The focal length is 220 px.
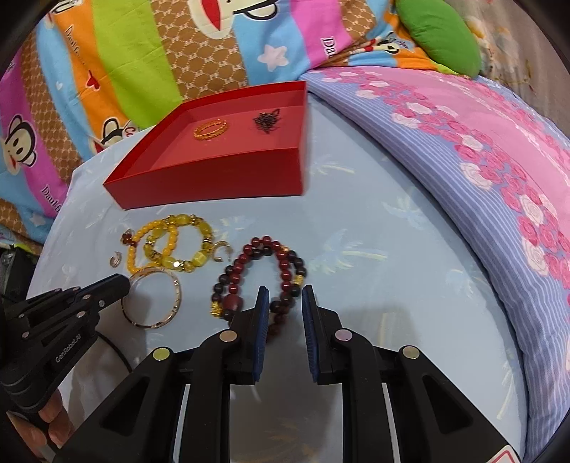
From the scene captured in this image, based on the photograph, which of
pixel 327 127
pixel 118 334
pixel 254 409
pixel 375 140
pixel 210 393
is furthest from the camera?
pixel 327 127

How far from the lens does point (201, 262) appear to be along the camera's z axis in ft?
0.552

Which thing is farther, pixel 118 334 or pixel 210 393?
pixel 118 334

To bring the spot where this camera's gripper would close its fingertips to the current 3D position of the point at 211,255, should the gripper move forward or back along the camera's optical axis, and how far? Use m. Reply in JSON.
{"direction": "forward", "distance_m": 0.045}

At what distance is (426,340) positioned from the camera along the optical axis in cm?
10.9

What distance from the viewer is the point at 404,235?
0.158 meters

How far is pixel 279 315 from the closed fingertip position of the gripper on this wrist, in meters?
0.013

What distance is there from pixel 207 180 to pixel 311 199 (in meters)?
0.096

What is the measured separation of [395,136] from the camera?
7.45 inches

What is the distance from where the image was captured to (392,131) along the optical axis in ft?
0.633

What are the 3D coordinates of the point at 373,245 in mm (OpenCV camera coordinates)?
(65, 4, 158)

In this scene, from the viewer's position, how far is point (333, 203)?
188 mm

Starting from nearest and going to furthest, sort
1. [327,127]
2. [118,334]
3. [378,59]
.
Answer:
[118,334]
[327,127]
[378,59]

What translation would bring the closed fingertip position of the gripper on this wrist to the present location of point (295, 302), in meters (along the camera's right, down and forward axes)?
(0.005, 0.005, 0.012)

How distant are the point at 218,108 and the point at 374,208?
34.0 cm

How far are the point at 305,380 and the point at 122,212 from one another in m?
0.291

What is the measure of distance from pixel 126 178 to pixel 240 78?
30.4 cm

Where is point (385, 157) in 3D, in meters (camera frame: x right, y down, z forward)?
(0.111, -0.092, 0.219)

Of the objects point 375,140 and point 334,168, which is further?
point 375,140

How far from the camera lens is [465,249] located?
13.8 centimetres

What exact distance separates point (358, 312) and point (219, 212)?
0.148m

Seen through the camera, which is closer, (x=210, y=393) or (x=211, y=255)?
(x=210, y=393)

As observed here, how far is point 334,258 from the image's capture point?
0.513ft

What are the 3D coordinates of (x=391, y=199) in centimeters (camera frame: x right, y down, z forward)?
(9.5, -3.6, 18.2)

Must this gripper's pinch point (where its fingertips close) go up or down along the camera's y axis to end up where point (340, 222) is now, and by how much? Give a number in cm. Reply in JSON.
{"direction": "up", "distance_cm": 5.0}

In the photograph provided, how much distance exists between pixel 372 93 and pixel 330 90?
0.066 m

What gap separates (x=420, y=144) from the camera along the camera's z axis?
0.171 m
